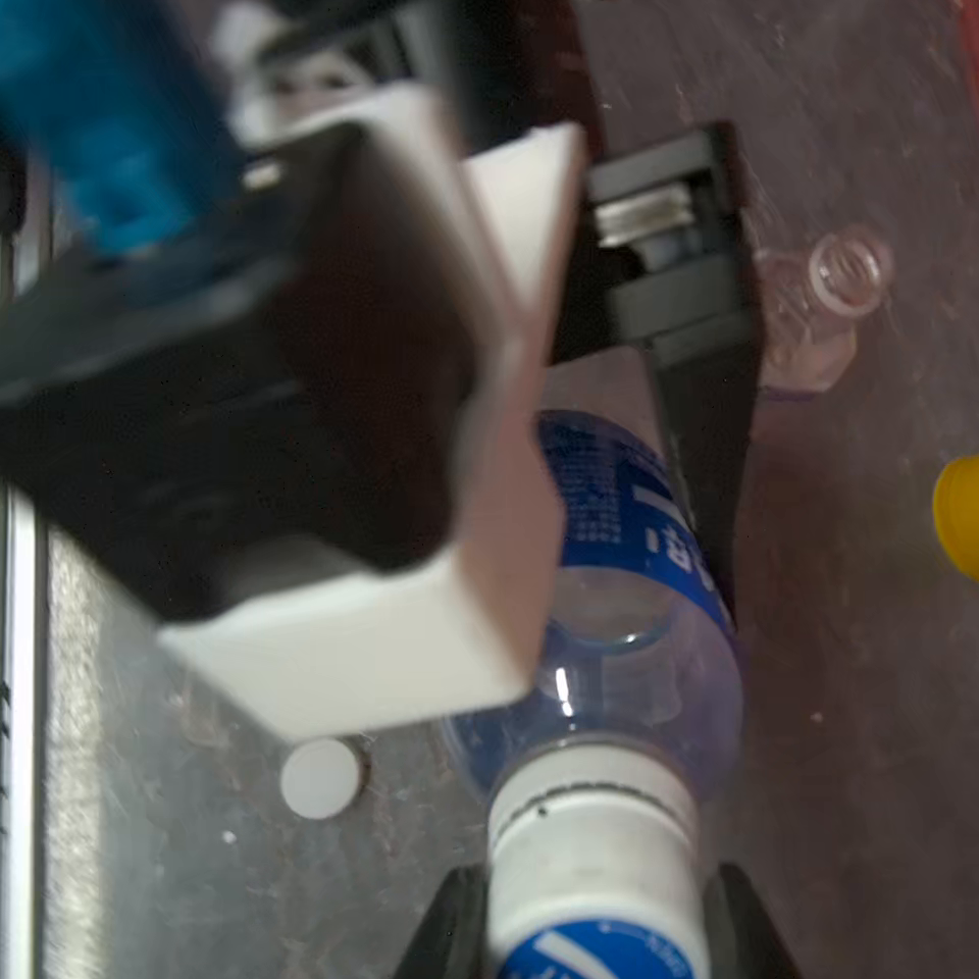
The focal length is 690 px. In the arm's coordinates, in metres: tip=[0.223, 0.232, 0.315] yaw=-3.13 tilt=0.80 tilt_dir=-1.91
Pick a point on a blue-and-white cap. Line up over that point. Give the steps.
Blue-and-white cap: pixel (596, 978)
Going straight down, the gripper lands at: (596, 911)
Error right in the picture ≈ -0.004 m
Error up in the picture ≈ -0.003 m
Picture right, in the arm's axes = (cos(yaw), sin(yaw)) = (cos(-3.13), sin(-3.13)) = (-1.000, -0.012)
Picture up, in the arm's axes = (-sin(yaw), cos(yaw)) = (0.012, -1.000)
Move = error right × picture right + error up × picture up = -0.004 × (-1.000, -0.012) + (-0.003) × (0.012, -1.000) = (0.004, 0.003) m
Goal = tip + move = (0.223, 0.232) + (0.004, 0.003) = (0.227, 0.235) m
Distance to move = √(0.004² + 0.003²) = 0.005 m
Lined up before moving (within 0.02 m)? 0.005 < 0.02, so yes
